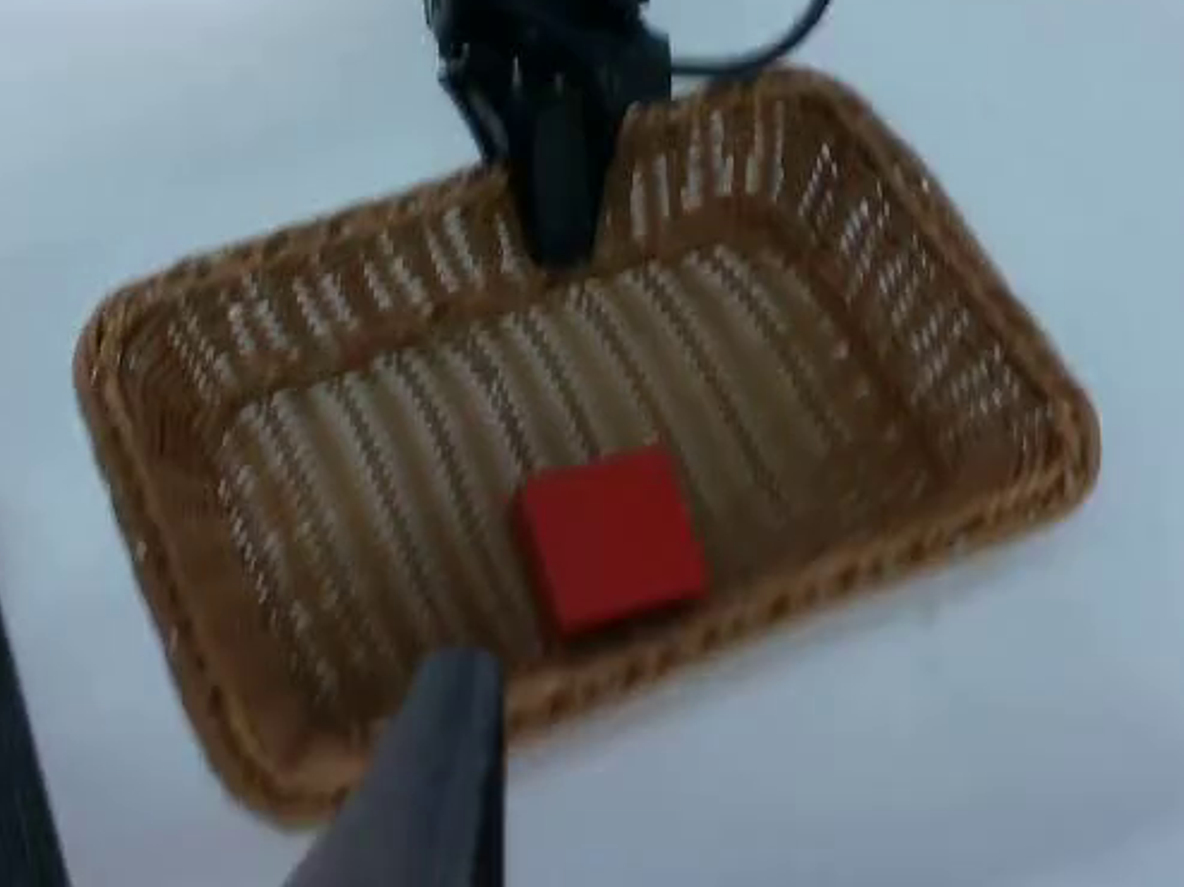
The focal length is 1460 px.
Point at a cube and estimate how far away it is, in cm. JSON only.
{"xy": [609, 540], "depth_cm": 52.8}
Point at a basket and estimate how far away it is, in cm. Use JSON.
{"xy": [993, 360], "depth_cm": 56.2}
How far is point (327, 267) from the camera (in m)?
0.57
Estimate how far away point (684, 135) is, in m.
0.61
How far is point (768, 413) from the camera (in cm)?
60.9
